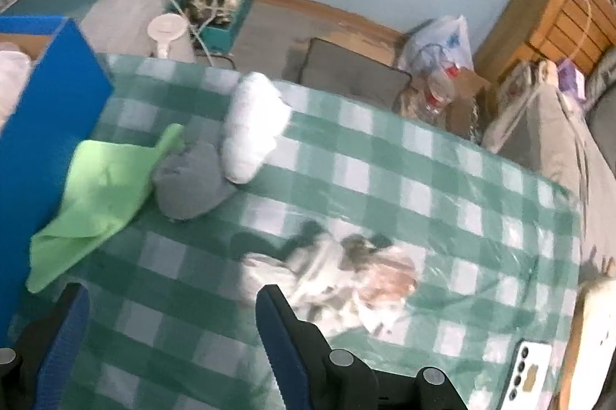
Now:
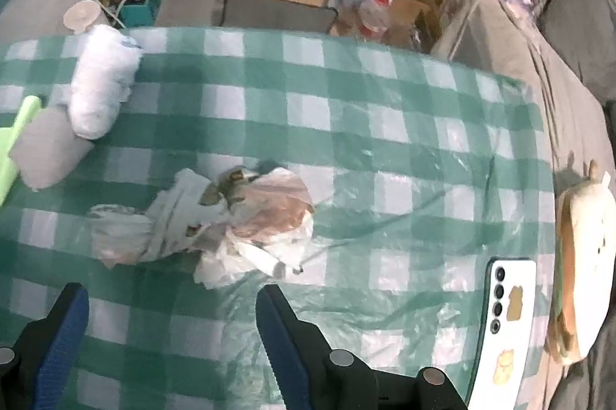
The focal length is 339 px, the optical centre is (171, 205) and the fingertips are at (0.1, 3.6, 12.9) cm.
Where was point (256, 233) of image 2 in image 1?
[373, 298]
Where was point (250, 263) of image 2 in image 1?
[360, 321]
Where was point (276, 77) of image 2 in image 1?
[395, 160]
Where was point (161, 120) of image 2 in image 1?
[297, 178]
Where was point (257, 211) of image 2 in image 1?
[377, 280]
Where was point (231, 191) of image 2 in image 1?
[357, 259]
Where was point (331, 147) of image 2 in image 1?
[427, 231]
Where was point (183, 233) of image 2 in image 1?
[321, 291]
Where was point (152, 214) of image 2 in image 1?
[293, 269]
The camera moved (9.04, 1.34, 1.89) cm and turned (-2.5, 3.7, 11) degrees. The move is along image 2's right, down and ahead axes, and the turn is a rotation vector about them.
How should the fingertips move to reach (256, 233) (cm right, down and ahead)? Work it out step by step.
In image 1: (373, 298)
Lens distortion: too large to triangulate
Depth by eye: about 20.0 cm
Right of the camera: about 5.2 cm
Down from the camera: about 1.7 cm
From the fingertips = (right, down, depth) - fingertips = (5.2, 1.7, 20.0) - (0.1, 3.6, 12.9) = (5.1, -1.9, 7.1) cm
Would the fingertips close on that exact spot? no
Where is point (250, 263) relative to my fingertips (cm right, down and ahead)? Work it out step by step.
In image 1: (360, 321)
Lens distortion: too large to triangulate
Depth by eye: about 20.7 cm
Right of the camera: about 5.0 cm
Down from the camera: about 3.7 cm
From the fingertips = (right, down, depth) - fingertips = (5.0, 3.7, 20.7) - (0.1, 3.6, 12.9) = (4.9, 0.1, 7.8) cm
Would the fingertips close on that exact spot? no
